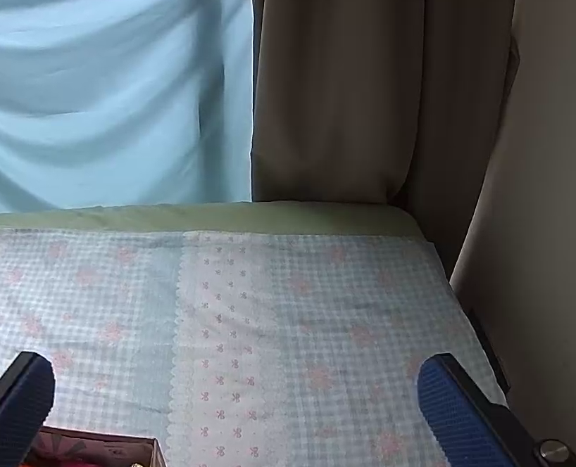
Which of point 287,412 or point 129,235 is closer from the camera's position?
point 287,412

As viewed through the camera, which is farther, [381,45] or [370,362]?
[381,45]

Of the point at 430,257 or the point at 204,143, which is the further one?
the point at 204,143

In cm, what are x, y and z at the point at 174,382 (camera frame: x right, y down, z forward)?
(-17.7, 23.8, 64.2)

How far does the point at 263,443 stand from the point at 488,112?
2.666 feet

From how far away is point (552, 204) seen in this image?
73.1cm

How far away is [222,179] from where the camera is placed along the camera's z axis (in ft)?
4.069

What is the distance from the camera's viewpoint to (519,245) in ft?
2.772

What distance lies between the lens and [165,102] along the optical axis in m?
1.079

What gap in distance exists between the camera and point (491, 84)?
0.841 metres

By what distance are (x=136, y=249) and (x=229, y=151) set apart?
1.446 ft

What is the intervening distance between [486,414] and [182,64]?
1096 mm

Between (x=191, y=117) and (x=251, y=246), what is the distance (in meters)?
0.446

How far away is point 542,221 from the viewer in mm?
763

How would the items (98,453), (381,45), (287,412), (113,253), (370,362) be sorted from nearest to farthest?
(98,453) → (287,412) → (370,362) → (381,45) → (113,253)

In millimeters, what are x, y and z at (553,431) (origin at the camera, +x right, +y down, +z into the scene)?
(534, 378, 663)

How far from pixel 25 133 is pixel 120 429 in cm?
91.6

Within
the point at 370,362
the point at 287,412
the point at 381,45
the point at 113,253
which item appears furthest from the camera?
the point at 113,253

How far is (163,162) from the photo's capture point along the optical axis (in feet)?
3.905

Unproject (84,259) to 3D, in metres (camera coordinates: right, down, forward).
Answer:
(-0.425, 0.055, 0.838)

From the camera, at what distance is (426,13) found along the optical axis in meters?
0.801

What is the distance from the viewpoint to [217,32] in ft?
3.245

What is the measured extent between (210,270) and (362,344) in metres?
0.329
